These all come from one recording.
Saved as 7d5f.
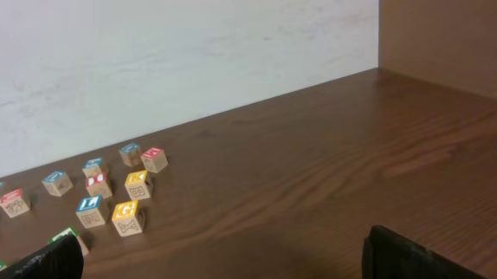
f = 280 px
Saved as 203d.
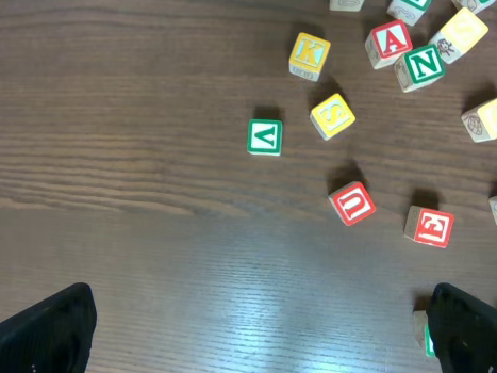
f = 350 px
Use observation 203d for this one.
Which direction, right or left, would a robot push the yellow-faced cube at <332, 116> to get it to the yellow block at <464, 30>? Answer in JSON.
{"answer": "right"}

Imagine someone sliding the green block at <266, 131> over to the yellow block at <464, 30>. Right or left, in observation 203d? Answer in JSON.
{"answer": "right"}

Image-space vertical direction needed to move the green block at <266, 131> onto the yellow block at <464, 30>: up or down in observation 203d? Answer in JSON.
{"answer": "up"}

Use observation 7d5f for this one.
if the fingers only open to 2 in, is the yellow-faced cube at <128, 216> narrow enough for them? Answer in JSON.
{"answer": true}

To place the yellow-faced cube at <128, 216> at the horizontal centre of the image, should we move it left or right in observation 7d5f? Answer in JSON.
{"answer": "right"}

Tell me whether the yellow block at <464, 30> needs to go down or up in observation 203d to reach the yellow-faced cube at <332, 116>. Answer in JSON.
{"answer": "down"}

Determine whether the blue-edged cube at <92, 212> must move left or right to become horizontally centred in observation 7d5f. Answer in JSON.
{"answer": "right"}

